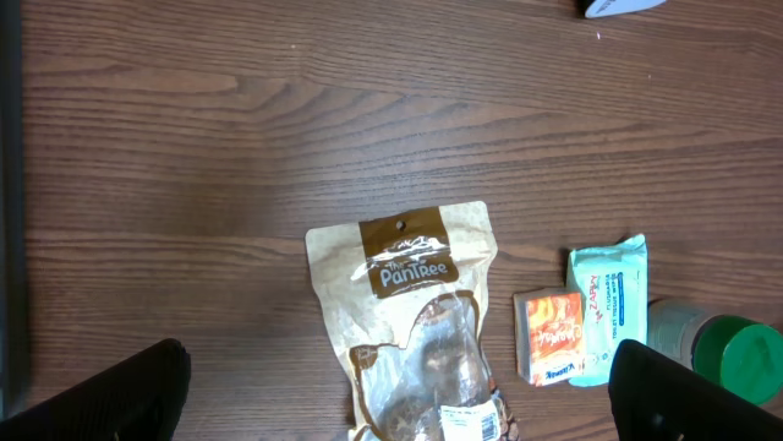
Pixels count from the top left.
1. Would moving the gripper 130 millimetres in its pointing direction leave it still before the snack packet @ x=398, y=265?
yes
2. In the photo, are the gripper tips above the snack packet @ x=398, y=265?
no
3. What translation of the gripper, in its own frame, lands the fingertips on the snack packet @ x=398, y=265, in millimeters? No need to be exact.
right by 5 millimetres, then down by 95 millimetres, then forward by 192 millimetres
